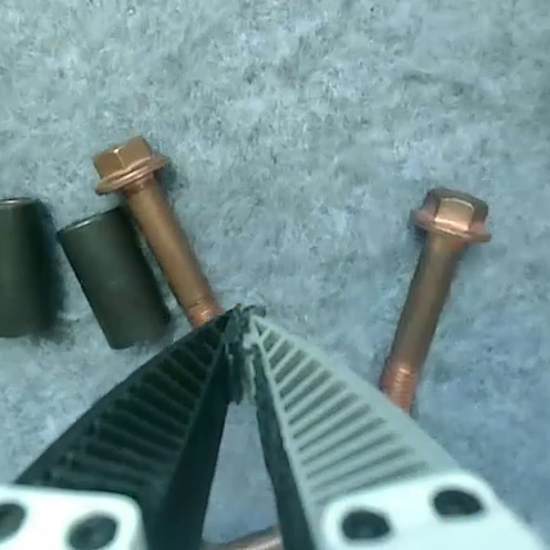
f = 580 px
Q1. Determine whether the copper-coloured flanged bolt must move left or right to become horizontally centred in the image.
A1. right

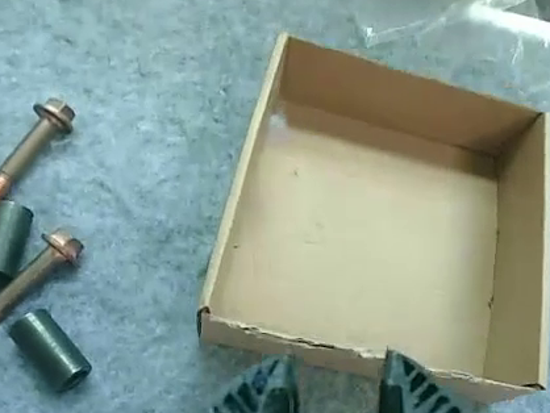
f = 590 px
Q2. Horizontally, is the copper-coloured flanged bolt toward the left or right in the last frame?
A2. left

